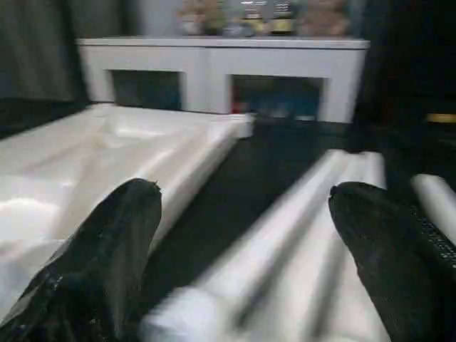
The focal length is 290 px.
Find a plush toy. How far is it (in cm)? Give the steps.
Location: (325, 19)
Edges: (301, 18), (347, 18)
Apparent size = 347 - 301 = 46 px
Real size ≈ 14.8 cm
Distance = focal length · real size / apparent size = 290 · 14.8 / 46 = 93.3 cm
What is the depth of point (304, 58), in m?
0.69
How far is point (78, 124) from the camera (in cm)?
56.0
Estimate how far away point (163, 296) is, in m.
0.23
